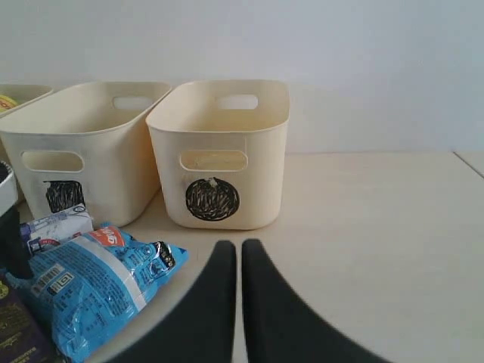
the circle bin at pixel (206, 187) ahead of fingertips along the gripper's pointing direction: 314 mm
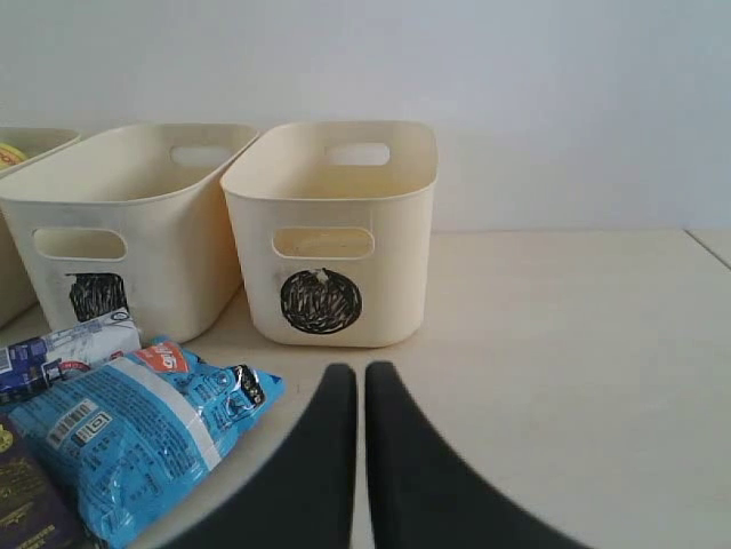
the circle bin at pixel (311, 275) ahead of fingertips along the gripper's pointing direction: 312 mm
